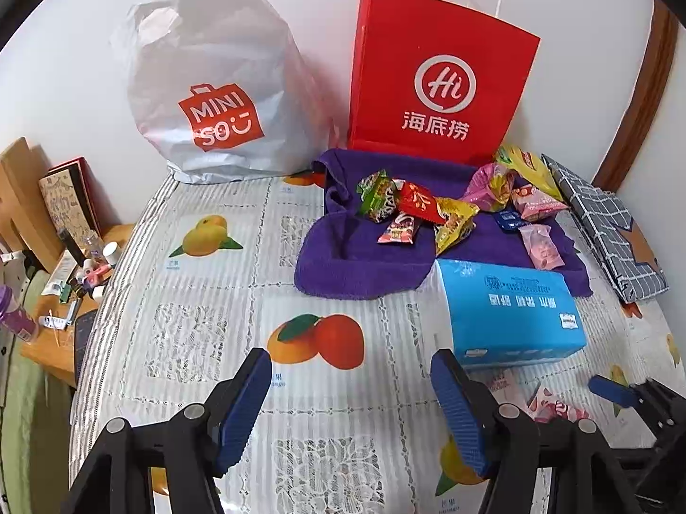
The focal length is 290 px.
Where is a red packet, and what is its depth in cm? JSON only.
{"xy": [415, 200], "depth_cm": 30.2}
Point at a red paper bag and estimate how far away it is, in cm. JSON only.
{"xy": [439, 79], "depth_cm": 29.4}
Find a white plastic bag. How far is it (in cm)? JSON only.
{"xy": [223, 93], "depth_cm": 25.3}
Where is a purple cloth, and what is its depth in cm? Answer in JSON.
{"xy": [346, 239], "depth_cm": 31.4}
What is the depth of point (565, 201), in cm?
44.2
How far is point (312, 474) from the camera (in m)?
0.17
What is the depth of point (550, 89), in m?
0.38
